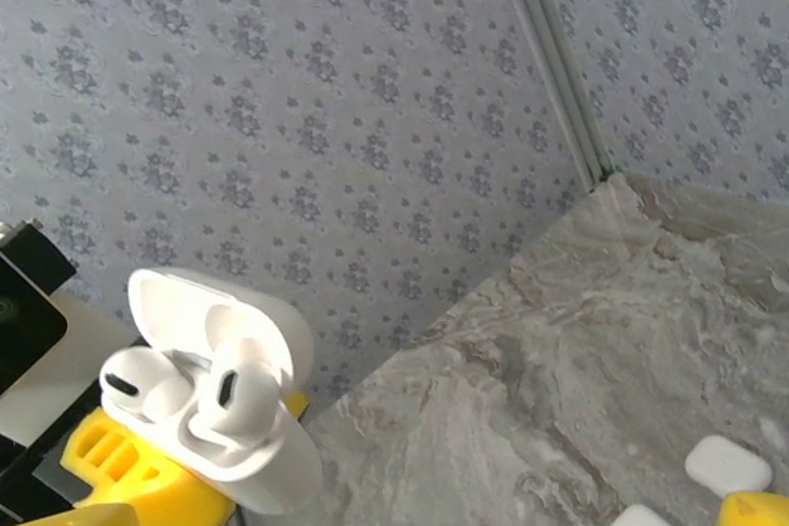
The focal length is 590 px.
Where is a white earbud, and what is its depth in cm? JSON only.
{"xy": [141, 378], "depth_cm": 13.8}
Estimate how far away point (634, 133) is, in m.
0.82
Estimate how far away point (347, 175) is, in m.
0.76
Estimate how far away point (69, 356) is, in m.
0.20
